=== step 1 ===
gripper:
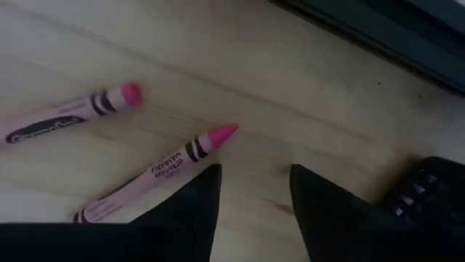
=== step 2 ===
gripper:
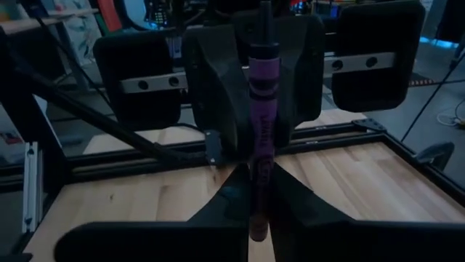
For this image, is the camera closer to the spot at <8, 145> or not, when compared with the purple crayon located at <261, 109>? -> No.
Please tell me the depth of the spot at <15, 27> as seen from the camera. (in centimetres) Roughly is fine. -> Approx. 165 centimeters.
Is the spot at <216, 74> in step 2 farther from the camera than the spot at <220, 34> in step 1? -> Yes.
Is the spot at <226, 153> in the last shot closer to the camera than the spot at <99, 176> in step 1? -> No.
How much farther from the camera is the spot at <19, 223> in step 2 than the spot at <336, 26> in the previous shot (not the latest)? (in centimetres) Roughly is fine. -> 32 centimeters.
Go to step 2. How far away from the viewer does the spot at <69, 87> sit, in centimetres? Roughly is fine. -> Approx. 318 centimeters.
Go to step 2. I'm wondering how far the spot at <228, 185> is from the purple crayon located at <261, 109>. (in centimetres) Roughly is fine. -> Approx. 3 centimeters.
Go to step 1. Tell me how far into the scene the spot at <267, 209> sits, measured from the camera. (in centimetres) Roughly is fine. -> Approx. 12 centimeters.
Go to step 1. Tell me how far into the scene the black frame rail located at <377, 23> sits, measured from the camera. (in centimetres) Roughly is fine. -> Approx. 9 centimeters.
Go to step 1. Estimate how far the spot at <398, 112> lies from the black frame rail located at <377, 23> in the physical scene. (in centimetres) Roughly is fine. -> Approx. 4 centimeters.
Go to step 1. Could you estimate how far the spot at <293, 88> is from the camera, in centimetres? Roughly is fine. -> Approx. 10 centimeters.
